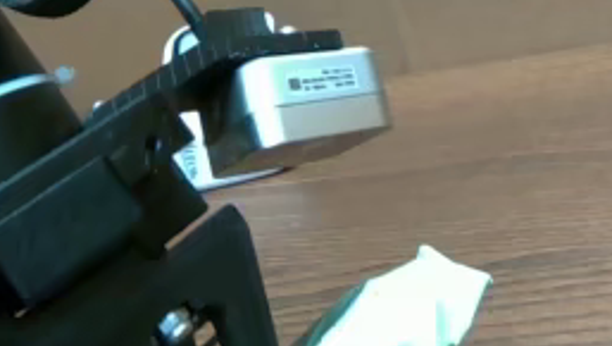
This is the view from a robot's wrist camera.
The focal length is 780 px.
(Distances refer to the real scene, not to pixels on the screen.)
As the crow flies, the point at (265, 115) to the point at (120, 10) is 56 cm.
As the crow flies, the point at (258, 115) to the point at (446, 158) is 34 cm.
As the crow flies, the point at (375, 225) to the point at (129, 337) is 32 cm.
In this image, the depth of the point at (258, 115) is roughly 19 cm.
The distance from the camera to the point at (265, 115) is 19 cm.
